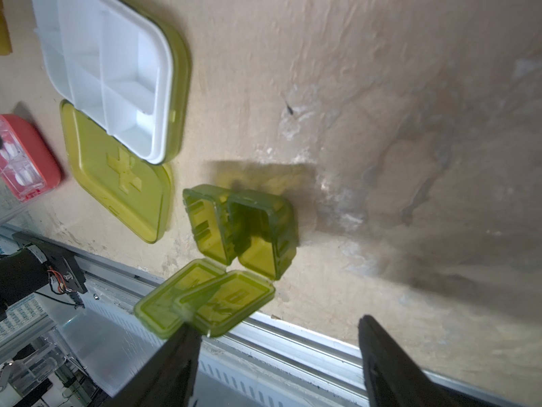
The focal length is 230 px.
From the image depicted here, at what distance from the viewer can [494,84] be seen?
66 millimetres

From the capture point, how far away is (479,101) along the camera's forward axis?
6.9cm

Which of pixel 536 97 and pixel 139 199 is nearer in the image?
pixel 536 97

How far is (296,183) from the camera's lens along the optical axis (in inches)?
4.45

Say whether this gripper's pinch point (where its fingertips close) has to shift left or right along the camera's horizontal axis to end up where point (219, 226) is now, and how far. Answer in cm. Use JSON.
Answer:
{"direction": "left", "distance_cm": 3.0}

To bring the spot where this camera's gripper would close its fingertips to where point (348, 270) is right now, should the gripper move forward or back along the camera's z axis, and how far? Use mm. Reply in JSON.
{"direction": "forward", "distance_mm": 24}

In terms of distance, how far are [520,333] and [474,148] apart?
0.08 metres

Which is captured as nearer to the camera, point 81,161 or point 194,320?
point 194,320

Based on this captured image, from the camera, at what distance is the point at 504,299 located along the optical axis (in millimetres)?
89

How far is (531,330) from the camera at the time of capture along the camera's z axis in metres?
0.09

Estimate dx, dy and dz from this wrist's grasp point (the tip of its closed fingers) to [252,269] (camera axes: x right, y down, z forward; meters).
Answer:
(-0.014, -0.018, 0.025)

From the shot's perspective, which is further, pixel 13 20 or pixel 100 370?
pixel 100 370

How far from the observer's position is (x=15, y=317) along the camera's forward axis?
1.971 ft

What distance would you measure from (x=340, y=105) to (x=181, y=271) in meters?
0.11

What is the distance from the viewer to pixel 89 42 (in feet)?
0.38

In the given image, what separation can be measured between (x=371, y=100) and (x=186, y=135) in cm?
10.1

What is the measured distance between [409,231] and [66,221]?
1.197 ft

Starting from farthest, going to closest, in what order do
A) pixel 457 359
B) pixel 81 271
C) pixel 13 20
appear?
pixel 81 271
pixel 13 20
pixel 457 359

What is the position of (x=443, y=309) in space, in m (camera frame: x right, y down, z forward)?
(0.080, 0.046, 0.103)

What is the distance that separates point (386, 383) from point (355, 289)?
2.03 inches

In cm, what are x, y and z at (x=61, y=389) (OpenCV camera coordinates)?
(-87.3, 72.5, 100.0)

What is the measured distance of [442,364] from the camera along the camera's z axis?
0.385ft

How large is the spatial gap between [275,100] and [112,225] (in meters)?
0.21

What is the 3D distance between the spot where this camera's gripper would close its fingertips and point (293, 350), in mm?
97

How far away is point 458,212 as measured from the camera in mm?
85

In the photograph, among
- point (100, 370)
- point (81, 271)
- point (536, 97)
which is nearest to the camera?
point (536, 97)

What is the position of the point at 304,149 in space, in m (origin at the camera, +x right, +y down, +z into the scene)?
(0.016, -0.023, 0.104)
